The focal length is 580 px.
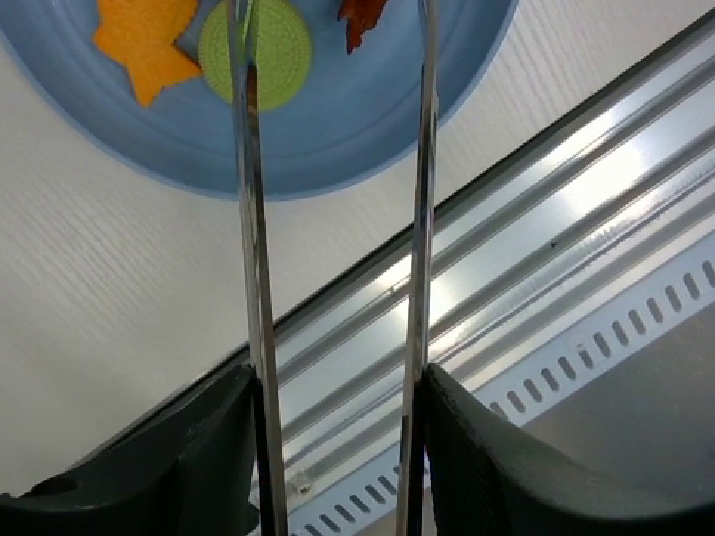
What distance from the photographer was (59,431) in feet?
0.952

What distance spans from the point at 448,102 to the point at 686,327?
0.635 feet

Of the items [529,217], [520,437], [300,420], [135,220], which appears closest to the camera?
[520,437]

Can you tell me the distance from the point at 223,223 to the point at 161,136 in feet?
0.159

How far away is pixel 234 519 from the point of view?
0.366ft

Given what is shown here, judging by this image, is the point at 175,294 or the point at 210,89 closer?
the point at 210,89

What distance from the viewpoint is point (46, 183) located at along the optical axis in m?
0.245

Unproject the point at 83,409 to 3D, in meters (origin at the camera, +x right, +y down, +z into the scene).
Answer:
(-0.142, 0.073, 0.288)

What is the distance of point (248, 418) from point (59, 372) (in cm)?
19.6

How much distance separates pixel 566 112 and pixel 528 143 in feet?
0.069

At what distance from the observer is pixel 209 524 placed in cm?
9.2

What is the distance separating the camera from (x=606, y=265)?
0.981 ft

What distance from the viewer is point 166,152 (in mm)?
231

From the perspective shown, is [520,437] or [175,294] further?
[175,294]

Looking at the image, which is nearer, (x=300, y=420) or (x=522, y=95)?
(x=522, y=95)

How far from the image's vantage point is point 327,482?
12.71 inches

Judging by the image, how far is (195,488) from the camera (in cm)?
8.4

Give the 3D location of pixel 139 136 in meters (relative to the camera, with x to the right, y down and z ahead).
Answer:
(-0.087, -0.052, 0.228)

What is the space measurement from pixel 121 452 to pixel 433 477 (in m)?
0.071

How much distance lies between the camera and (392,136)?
245 mm

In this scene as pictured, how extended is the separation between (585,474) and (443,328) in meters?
0.220

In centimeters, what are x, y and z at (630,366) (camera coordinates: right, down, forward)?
(15.3, 5.6, 32.6)

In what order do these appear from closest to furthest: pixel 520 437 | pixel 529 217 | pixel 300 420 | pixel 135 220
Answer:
pixel 520 437, pixel 135 220, pixel 529 217, pixel 300 420
